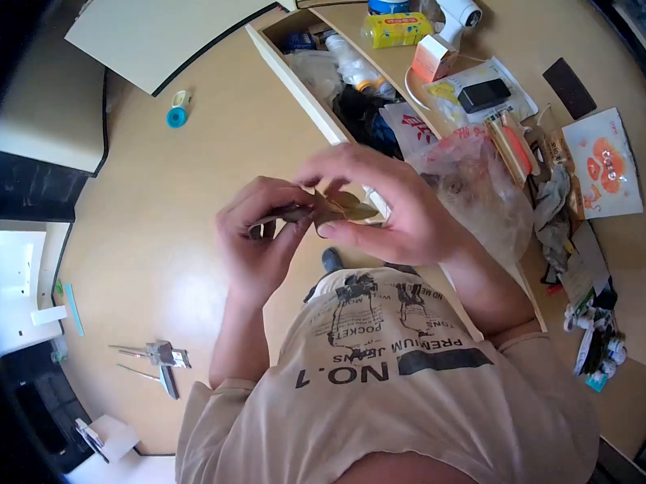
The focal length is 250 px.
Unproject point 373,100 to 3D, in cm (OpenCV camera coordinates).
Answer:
(13.2, -39.7, 60.4)

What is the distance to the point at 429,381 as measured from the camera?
19.7cm

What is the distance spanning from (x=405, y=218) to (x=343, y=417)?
0.181 m

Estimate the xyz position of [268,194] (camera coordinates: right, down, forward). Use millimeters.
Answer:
(-45, -38, 196)

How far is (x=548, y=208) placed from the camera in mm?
386

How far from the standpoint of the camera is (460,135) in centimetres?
40.0

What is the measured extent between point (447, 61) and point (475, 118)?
0.498ft

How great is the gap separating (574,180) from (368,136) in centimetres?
55.5

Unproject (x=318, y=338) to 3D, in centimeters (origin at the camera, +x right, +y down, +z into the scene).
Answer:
(-0.8, 13.0, 31.7)

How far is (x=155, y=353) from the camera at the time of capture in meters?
1.607

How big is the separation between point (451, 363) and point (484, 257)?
12.3cm

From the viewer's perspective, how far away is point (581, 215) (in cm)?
33.0

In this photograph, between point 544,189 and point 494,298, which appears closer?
point 494,298

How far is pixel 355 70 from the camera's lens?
0.553 meters

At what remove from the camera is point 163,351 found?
1589mm

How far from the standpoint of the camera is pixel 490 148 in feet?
1.392

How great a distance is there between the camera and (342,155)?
16.5cm

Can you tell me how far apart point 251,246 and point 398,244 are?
119mm

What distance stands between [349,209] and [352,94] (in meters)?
0.554
